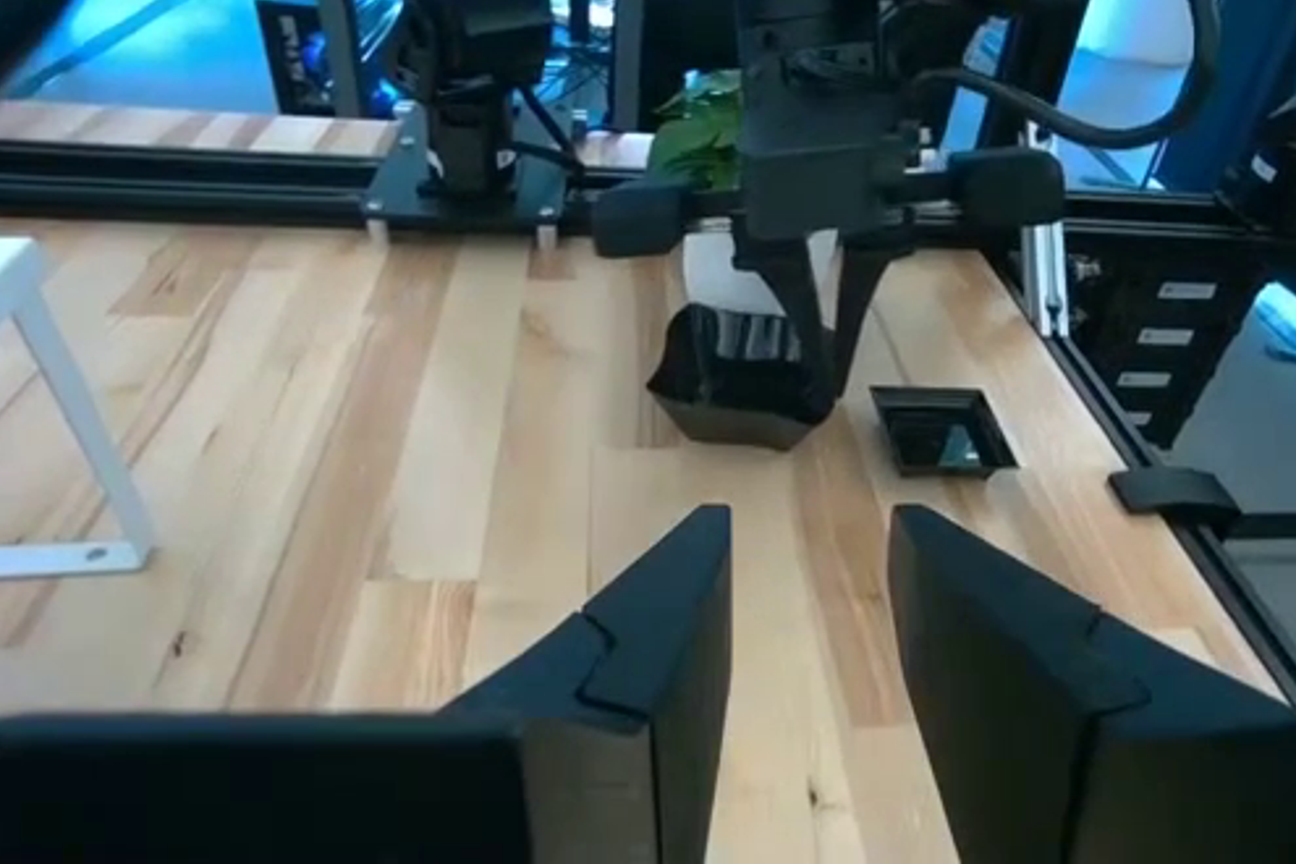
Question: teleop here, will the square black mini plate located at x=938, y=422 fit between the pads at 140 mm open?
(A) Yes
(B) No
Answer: A

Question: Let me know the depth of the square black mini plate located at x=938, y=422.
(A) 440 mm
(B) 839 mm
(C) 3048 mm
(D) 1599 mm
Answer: A

